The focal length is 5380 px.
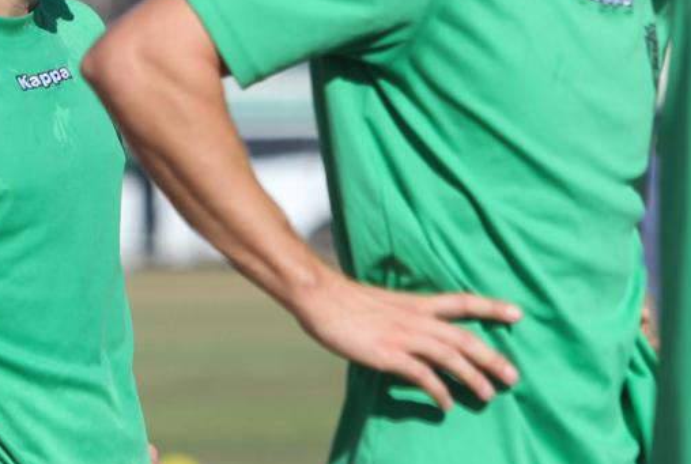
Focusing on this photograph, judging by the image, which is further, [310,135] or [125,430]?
[310,135]

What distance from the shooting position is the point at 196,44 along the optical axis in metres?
6.98

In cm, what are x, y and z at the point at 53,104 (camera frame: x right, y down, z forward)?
(-46, -20, 841)

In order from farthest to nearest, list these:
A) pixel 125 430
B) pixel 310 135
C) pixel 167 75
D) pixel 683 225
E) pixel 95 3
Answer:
1. pixel 310 135
2. pixel 95 3
3. pixel 125 430
4. pixel 167 75
5. pixel 683 225

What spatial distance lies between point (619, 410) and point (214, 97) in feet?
3.03

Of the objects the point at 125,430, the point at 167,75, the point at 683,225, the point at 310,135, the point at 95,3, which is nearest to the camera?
the point at 683,225

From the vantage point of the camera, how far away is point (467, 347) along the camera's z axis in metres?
7.02

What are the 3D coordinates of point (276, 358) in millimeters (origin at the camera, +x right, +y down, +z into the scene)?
(-502, 924, 39327)

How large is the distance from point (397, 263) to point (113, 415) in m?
1.09

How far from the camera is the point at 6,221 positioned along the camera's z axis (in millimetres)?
8106

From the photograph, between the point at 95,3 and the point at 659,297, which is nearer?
the point at 659,297

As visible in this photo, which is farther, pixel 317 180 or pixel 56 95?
pixel 317 180

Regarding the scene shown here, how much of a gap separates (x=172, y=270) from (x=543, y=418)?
54.6m

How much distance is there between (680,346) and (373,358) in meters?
1.35

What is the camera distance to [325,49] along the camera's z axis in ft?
23.5

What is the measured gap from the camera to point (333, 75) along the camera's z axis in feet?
24.5

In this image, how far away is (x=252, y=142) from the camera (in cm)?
6977

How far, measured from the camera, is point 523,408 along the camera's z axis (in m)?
7.27

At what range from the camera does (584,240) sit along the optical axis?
739 cm

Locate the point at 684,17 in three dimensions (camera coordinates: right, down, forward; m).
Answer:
(0.36, -0.23, 5.75)

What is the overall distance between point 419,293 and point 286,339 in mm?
35586

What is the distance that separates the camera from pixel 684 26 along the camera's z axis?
5.75 metres

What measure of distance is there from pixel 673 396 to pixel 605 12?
1.93 m
